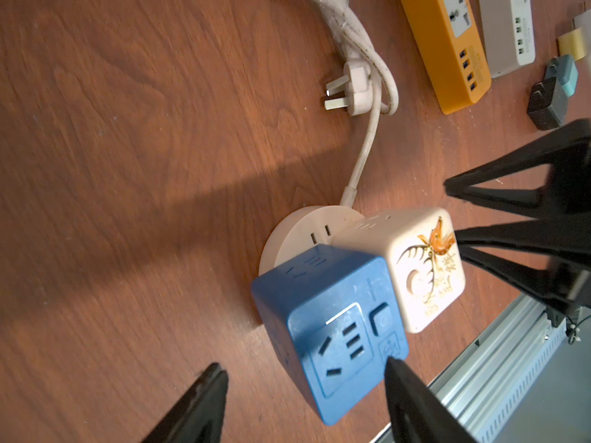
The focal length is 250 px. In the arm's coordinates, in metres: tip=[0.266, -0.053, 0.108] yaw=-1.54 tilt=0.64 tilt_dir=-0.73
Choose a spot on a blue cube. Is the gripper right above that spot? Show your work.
Blue cube: at (328, 330)
Going straight down, the gripper lands at: (299, 352)
Offset right in the image: about 0.014 m
Offset up in the image: about 0.007 m
Image right, in the arm's axes = (cos(yaw), sin(yaw)) = (cos(-1.54), sin(-1.54)) = (0.031, -1.000)
Image up, in the arm's axes = (-sin(yaw), cos(yaw)) = (1.000, 0.031)
Move = offset right * image right + offset up * image up = 0.014 * (0.031, -1.000) + 0.007 * (1.000, 0.031) = (0.007, -0.014) m
New position = tip + move = (0.266, -0.053) + (0.007, -0.014) = (0.273, -0.067) m
Length of the move = sqrt(0.007^2 + (-0.014)^2) = 0.016 m
Lined up (within 0.02 m)? 0.016 < 0.02, so yes
